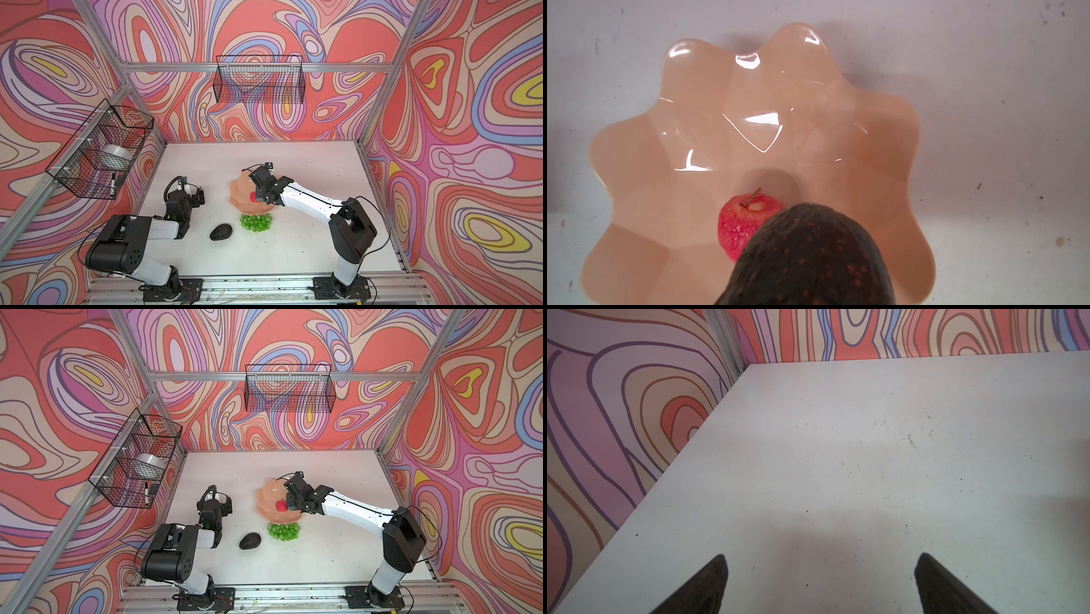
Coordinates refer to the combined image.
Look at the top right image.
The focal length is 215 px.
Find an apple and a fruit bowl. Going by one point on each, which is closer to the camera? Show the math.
Apple: at (738, 232), depth ≈ 15.9 cm
Fruit bowl: at (691, 96), depth ≈ 18.5 cm
Compare the depths: 15.9 < 18.5
Closer: apple
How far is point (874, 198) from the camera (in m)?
0.166
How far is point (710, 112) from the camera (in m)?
0.196
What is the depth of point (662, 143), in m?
0.192
